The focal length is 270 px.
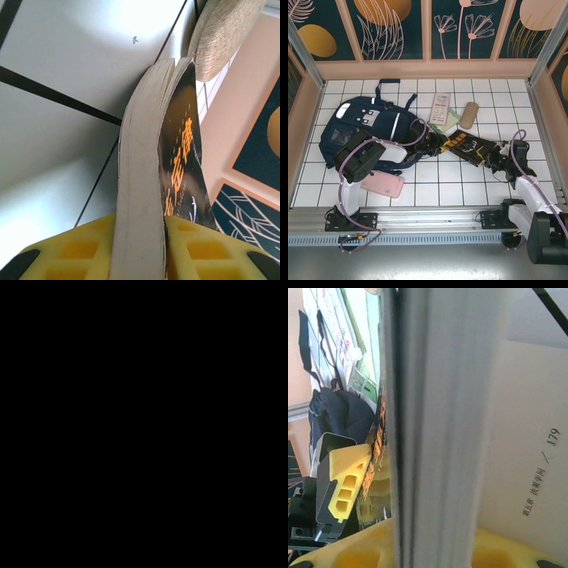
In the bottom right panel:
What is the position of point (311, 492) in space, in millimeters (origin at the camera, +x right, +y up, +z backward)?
(-110, -60, -243)

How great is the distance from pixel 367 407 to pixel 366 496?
0.522 feet

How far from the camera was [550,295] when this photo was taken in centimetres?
11.4

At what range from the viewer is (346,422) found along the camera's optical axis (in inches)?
14.09

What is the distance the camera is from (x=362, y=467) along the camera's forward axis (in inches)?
8.20

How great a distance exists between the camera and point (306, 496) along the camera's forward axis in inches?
9.37

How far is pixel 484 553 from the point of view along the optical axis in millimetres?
70

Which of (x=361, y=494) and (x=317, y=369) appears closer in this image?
(x=361, y=494)

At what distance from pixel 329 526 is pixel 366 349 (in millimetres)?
168

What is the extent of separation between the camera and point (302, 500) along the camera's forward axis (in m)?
0.234

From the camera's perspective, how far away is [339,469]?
8.05 inches

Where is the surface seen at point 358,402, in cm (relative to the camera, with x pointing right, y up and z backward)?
(-9.4, 3.5, -35.4)

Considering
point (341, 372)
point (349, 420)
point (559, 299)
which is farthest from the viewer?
point (341, 372)

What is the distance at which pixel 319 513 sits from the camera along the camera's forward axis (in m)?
0.202

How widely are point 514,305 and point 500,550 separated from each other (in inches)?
4.40

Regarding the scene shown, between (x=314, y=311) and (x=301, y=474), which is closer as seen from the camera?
(x=314, y=311)

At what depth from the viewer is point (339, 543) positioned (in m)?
0.070

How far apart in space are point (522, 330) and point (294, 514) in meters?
0.222

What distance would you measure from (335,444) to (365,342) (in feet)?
0.394

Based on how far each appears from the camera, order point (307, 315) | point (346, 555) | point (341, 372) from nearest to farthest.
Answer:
point (346, 555), point (341, 372), point (307, 315)

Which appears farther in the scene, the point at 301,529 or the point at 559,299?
the point at 301,529

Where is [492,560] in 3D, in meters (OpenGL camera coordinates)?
(0.017, -0.036, -0.070)
